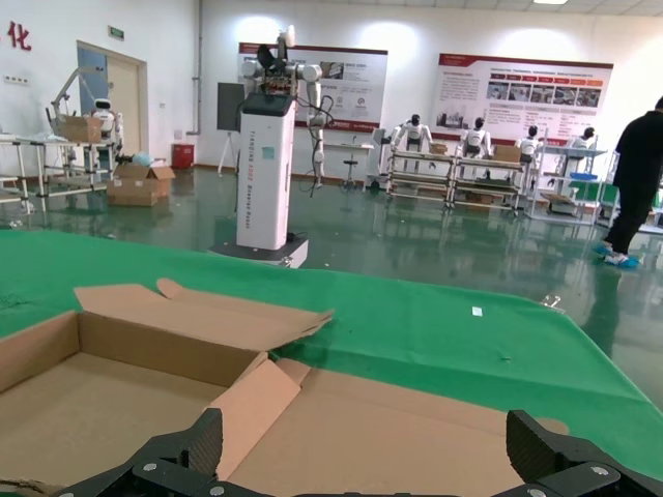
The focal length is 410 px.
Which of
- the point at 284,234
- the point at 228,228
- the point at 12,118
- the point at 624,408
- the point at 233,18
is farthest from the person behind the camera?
the point at 233,18

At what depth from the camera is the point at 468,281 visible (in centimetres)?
321.6

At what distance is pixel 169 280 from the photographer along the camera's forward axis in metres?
0.689

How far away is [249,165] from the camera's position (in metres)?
2.506

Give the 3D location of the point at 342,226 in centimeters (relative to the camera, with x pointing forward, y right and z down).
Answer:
(447.3, 9.5, -27.2)

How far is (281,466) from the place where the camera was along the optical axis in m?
0.307

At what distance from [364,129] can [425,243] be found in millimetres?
3248

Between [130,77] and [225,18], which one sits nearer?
[130,77]

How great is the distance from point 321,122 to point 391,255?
4.780ft

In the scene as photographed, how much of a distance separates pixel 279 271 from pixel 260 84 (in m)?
2.009

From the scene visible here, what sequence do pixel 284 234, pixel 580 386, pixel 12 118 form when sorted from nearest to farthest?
pixel 580 386 < pixel 284 234 < pixel 12 118

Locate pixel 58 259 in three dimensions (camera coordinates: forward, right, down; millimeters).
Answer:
(765, -524, 16)

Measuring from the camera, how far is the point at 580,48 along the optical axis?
591.8 cm

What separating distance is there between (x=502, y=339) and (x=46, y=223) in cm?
441.9

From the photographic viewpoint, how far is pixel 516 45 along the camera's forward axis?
19.827ft

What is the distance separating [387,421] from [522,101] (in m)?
6.934

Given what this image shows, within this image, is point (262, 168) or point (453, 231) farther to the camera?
point (453, 231)

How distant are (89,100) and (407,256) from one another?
458.3cm

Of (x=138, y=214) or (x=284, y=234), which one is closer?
(x=284, y=234)

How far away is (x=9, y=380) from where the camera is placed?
39.8cm

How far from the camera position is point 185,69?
6607mm

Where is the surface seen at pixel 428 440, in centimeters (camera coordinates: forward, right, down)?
(37.2, 8.7, 17.5)

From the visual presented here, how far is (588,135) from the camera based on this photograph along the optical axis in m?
5.951
